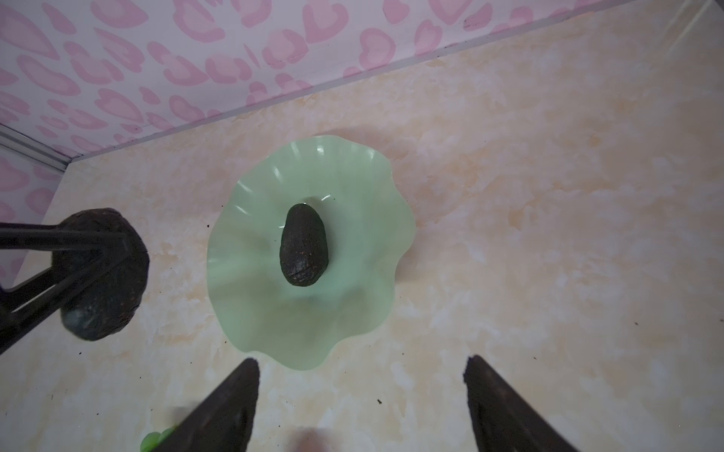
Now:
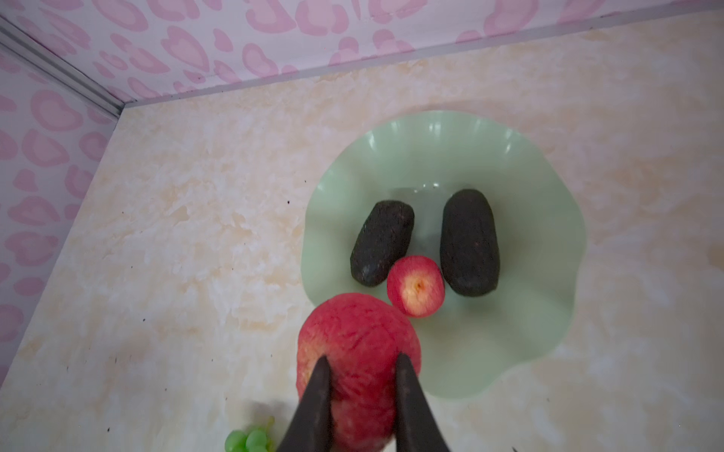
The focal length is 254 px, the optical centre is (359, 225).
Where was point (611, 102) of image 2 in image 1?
[446, 112]
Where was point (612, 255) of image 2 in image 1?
[447, 229]
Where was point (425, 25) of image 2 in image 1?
[313, 66]
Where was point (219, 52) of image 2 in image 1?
[148, 105]
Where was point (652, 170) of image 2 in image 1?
[473, 160]
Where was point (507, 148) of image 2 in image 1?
[353, 157]
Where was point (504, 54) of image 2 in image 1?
[373, 83]
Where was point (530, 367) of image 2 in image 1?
[390, 329]
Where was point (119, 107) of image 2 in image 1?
[65, 163]
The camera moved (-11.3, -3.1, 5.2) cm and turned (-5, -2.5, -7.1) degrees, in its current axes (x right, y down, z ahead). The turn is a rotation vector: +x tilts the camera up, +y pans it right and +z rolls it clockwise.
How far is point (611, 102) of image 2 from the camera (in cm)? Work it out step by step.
In image 1: (446, 112)
Lens distortion: small
Corrected for the turn = (446, 112) rotated by (5, 2.5, 7.1) degrees = (478, 95)
Shift in x = 478 − 611 = -133 px
Pixels from centre = 478 − 359 = 119 px
Depth = (focal length × move right − pixels from centre × move ahead) ÷ shift = (254 × (-11.3) − 119 × 5.2) ÷ (-133) = (-2870.2 − 618.8) ÷ (-133) = -3489 ÷ (-133) = 26.2 cm
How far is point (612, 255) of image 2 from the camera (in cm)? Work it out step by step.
In image 1: (447, 229)
Lens distortion: small
Corrected for the turn = (447, 229) rotated by (5, 2.5, 7.1) degrees = (460, 218)
Shift in x = 460 − 612 = -152 px
Pixels from centre = 460 − 359 = 101 px
Depth = (focal length × move right − pixels from centre × move ahead) ÷ shift = (254 × (-11.3) − 101 × 5.2) ÷ (-152) = (-2870.2 − 525.2) ÷ (-152) = -3395.4 ÷ (-152) = 22.3 cm
